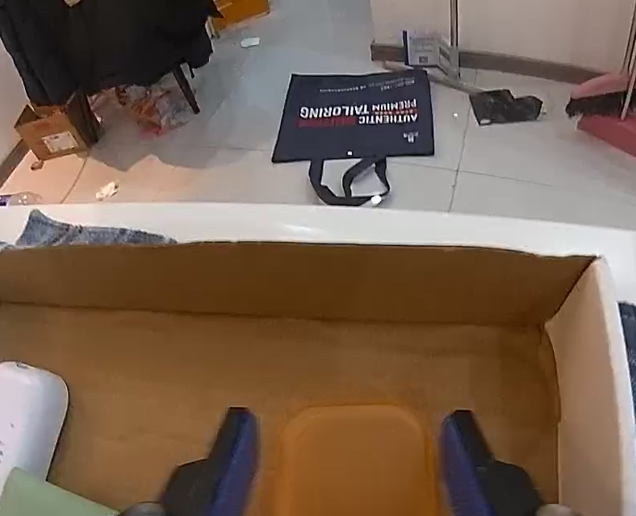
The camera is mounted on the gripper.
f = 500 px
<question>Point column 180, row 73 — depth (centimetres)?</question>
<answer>approximately 145.1 cm</answer>
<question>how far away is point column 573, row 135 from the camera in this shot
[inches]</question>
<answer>approximately 47.0 in</answer>
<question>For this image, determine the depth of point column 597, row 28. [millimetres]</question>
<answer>approximately 1145 mm</answer>
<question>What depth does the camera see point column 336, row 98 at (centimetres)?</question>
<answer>approximately 143.2 cm</answer>
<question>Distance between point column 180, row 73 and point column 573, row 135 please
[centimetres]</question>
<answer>approximately 117.6 cm</answer>
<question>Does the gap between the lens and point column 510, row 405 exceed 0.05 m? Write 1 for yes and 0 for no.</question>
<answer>1</answer>
